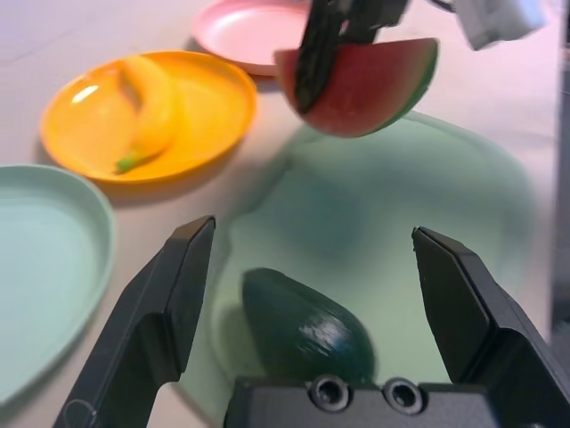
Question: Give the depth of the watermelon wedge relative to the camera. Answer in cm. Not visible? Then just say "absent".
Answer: 21.5

